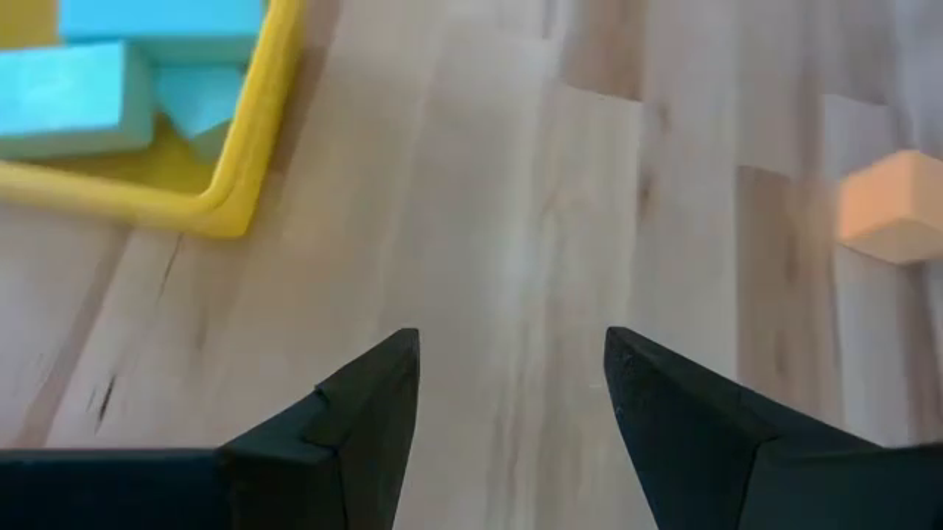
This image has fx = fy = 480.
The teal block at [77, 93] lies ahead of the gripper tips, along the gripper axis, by 57 mm.
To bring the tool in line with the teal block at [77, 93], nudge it left.
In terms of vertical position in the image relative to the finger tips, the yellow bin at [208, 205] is further up.
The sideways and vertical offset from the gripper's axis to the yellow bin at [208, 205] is 73 mm left and 31 mm up.
